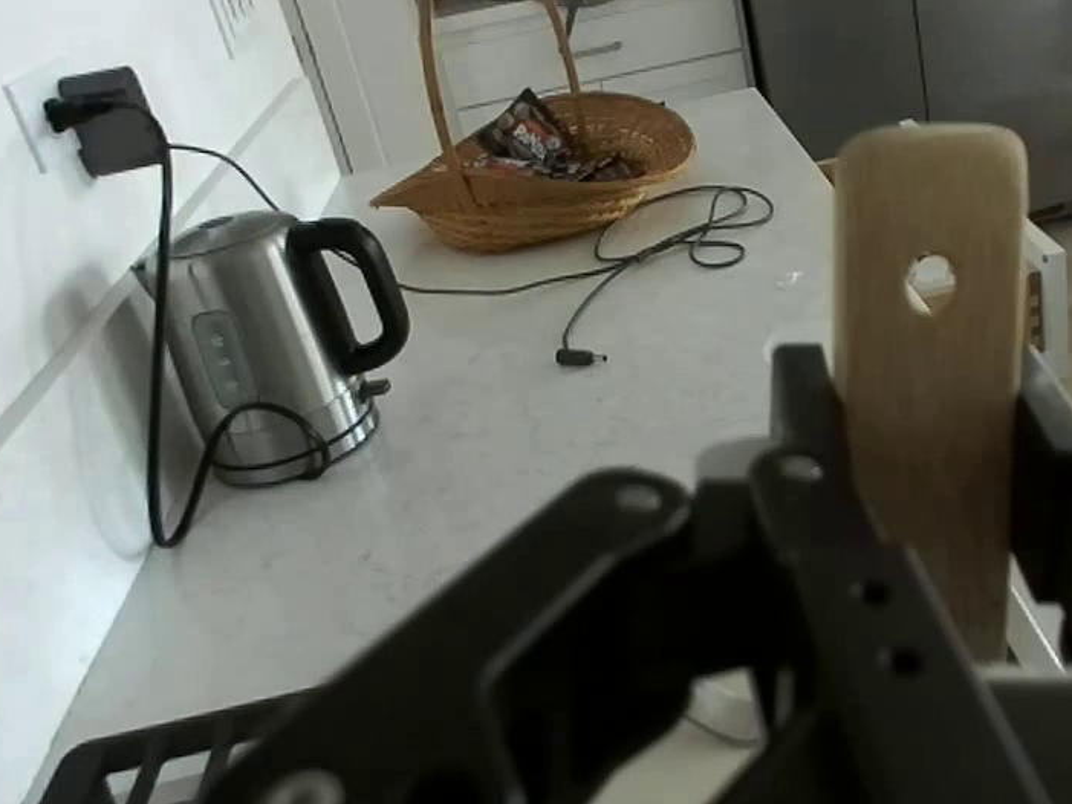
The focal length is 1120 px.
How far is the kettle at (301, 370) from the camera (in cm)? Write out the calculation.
True size ≈ 20.1 cm
Endpoints: (249, 213), (331, 461)
Size in pixels = √((331 − 249)² + (461 − 213)²) = 261 px
Distance from the camera = focal length × true size / size in pixels = 1120 × 20.1 / 261 = 86.3 cm
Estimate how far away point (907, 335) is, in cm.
14.6
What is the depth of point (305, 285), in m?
0.86
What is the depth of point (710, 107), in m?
1.59
